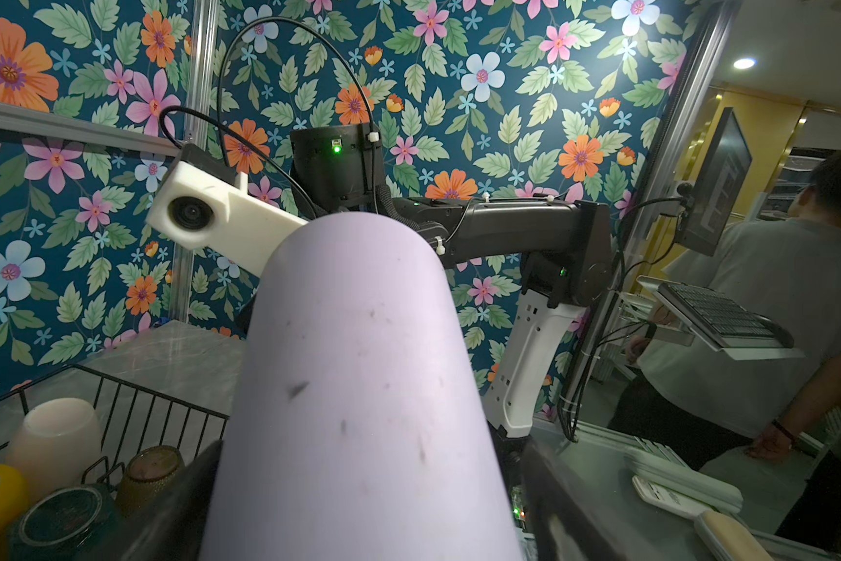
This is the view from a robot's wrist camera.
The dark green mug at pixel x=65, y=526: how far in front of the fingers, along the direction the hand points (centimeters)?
8 cm
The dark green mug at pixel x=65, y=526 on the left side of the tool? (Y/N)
Y
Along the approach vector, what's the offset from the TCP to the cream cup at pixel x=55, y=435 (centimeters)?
16 cm
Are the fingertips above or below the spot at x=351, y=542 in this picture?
above
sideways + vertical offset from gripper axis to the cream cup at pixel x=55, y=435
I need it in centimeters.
left: 32 cm, down: 19 cm
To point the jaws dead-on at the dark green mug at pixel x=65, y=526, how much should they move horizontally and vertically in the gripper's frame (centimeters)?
left: 24 cm, down: 18 cm
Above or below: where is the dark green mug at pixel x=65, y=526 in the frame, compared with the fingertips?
below
